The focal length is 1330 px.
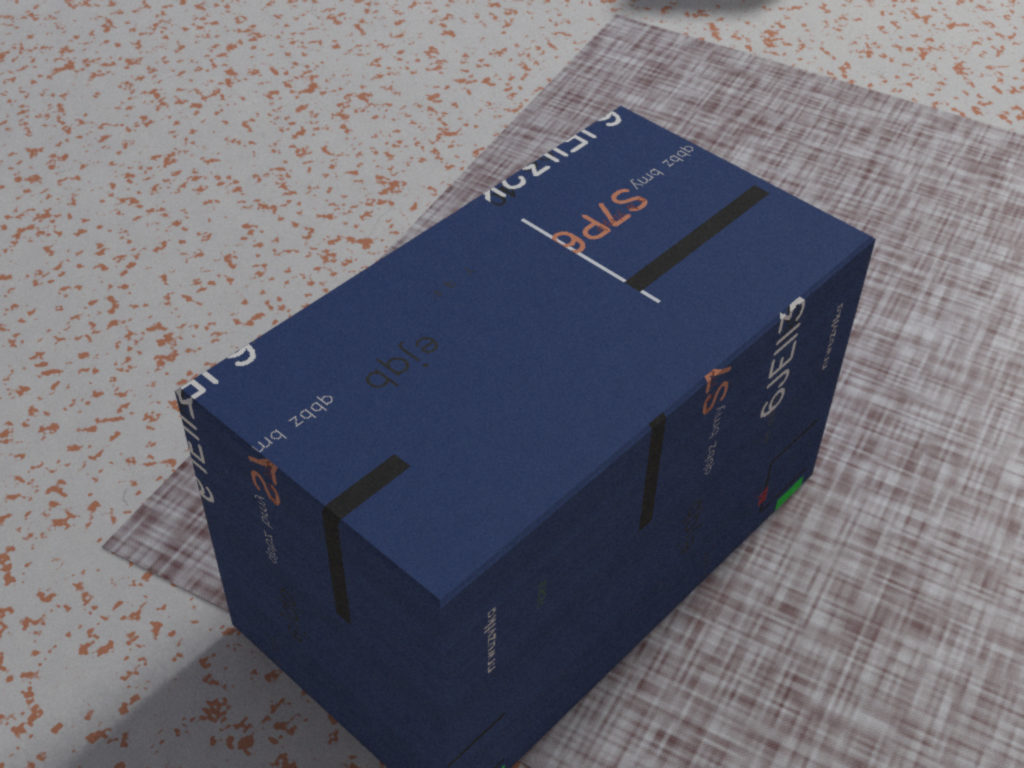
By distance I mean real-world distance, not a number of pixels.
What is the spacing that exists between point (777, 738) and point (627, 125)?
0.132m

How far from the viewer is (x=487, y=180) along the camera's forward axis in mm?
394

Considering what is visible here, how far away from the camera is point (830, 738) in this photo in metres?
0.268

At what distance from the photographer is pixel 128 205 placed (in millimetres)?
385

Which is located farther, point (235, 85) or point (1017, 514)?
point (235, 85)

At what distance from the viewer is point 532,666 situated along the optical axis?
0.243 m

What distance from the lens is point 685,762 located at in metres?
0.264

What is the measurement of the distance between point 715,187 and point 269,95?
199mm

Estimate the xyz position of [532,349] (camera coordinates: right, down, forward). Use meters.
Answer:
(0.004, -0.006, 0.240)

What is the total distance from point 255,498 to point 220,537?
0.098ft

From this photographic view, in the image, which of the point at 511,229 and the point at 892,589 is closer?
the point at 511,229

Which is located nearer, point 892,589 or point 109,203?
point 892,589

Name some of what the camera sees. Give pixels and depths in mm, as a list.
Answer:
- box (522, 438): 225 mm

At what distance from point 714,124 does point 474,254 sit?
182 millimetres

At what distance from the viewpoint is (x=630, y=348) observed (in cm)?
24.0

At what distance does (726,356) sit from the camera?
0.239m

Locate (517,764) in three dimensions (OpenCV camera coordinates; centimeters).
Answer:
(0.1, 7.5, 26.4)

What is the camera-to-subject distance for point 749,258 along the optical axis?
0.258 metres
